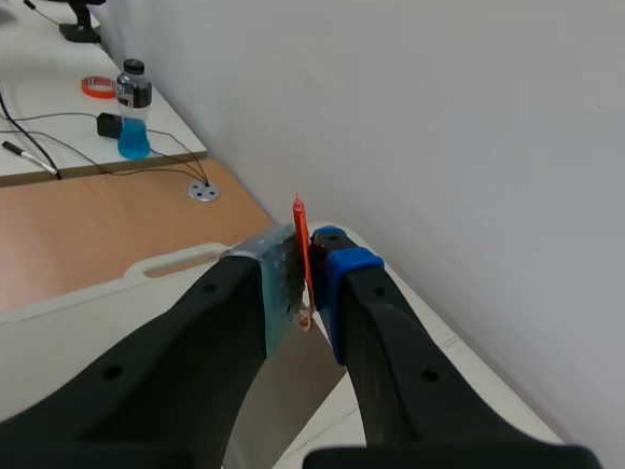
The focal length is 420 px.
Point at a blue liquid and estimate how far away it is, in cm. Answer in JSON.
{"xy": [134, 146], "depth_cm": 98.6}
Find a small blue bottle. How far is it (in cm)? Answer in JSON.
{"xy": [134, 88], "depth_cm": 88.2}
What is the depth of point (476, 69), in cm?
55.6
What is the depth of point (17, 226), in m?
0.76
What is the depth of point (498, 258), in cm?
60.5
